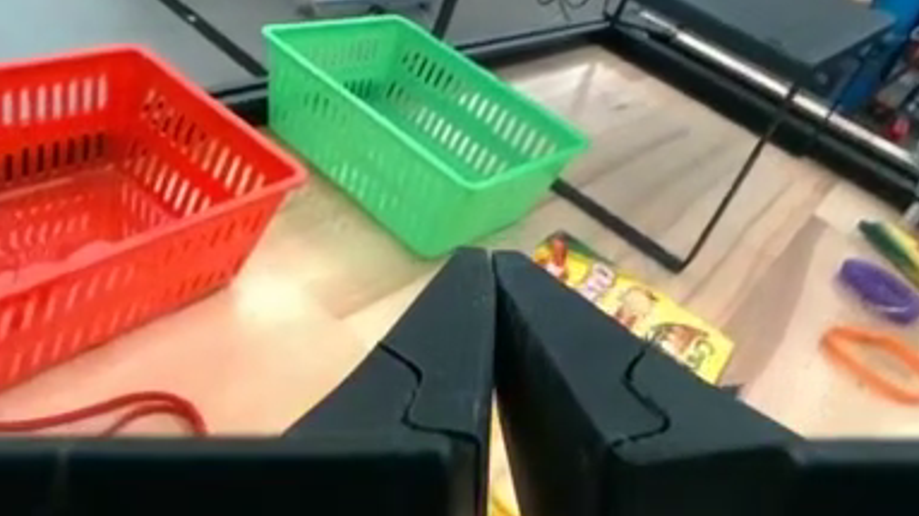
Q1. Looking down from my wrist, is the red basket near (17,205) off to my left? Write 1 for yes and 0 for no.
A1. 1

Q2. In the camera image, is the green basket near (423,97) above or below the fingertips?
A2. In the camera image, the green basket near (423,97) is above the fingertips.

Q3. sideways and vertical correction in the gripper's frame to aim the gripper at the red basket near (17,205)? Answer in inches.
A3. The in-plane displacement from the gripper axis to the red basket near (17,205) amounts to 6.9 inches left and 2.8 inches down.

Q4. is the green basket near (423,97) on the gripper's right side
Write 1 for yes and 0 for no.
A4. 0

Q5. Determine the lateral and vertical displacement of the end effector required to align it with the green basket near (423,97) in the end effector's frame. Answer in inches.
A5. It's 0.4 inches left and 2.9 inches down in the gripper's frame.

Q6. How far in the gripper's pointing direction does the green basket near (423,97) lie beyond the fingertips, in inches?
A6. Close to 14.2 inches.

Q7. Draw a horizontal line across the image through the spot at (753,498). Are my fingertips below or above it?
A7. In the image, the fingertips are above the spot at (753,498).

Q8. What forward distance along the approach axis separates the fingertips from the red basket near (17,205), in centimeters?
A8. 19.1 centimeters forward.

